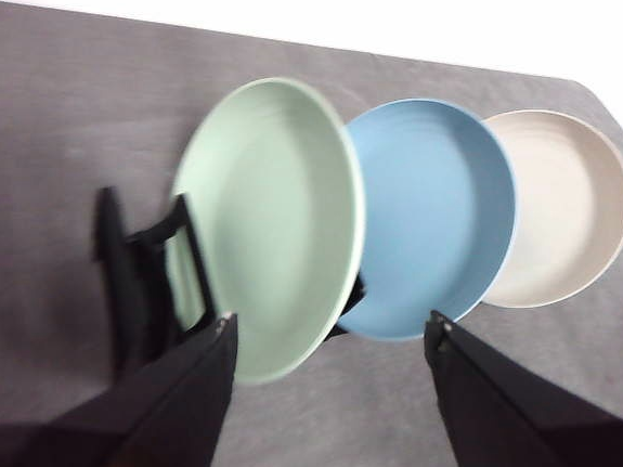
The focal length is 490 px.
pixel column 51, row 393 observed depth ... 33.4 cm
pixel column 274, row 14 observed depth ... 62.8 cm
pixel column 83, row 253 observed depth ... 39.7 cm
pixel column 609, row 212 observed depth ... 43.6 cm
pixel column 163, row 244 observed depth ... 39.8 cm
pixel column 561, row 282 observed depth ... 44.0 cm
